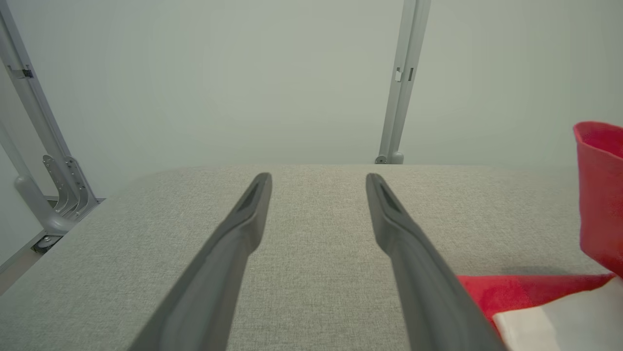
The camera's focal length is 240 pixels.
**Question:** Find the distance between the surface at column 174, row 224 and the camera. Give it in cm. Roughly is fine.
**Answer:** Somewhere near 30 centimetres.

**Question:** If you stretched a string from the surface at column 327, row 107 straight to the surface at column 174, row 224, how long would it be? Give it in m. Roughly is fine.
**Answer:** Close to 0.51 metres.

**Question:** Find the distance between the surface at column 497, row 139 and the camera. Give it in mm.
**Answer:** Somewhere near 764 millimetres.

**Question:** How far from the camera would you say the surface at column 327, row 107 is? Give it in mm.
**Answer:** The surface at column 327, row 107 sits about 689 millimetres away.

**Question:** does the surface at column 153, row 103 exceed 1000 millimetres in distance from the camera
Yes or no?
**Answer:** No

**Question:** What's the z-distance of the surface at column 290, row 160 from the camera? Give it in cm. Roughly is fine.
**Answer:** It's about 76 centimetres away.

